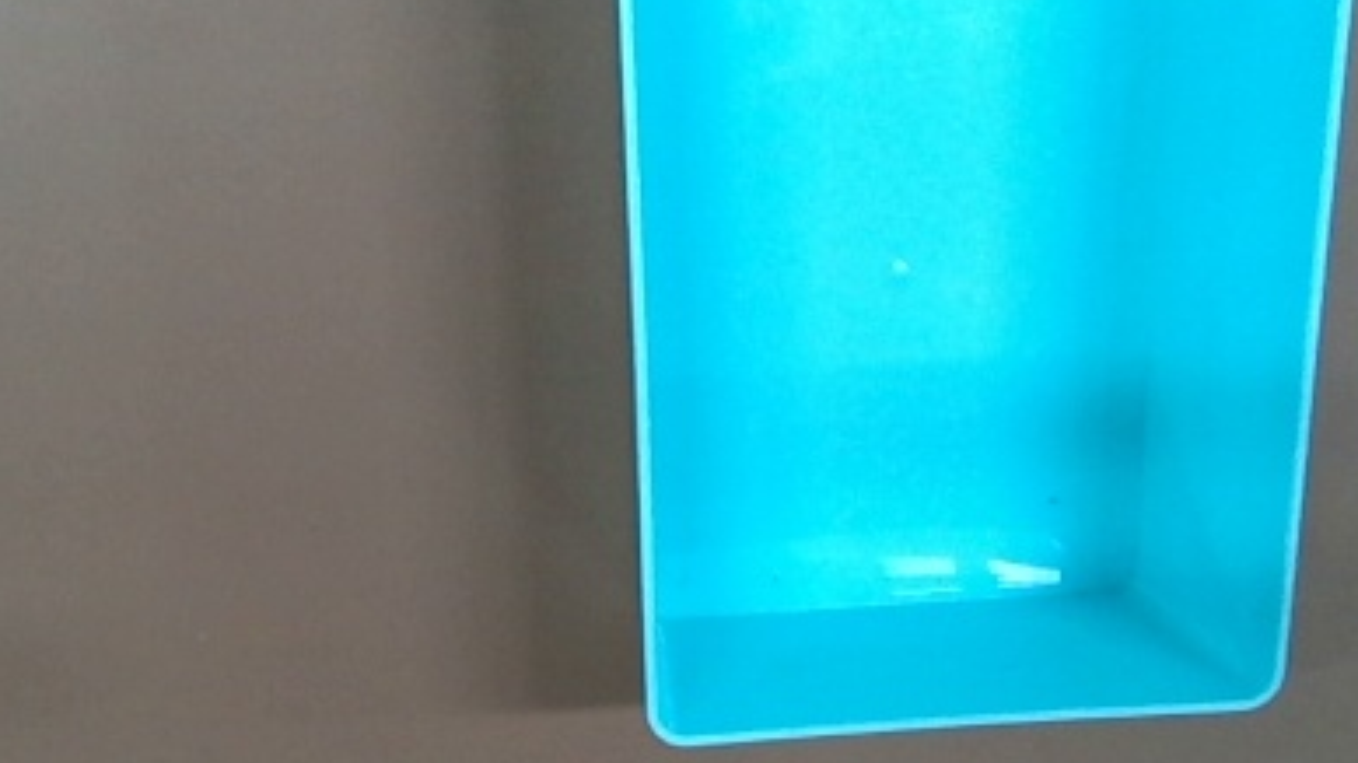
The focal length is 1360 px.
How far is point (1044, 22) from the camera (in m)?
0.542
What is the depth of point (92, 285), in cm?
56.7
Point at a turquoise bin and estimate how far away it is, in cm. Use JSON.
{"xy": [981, 85], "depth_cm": 54.9}
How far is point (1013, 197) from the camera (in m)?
0.561
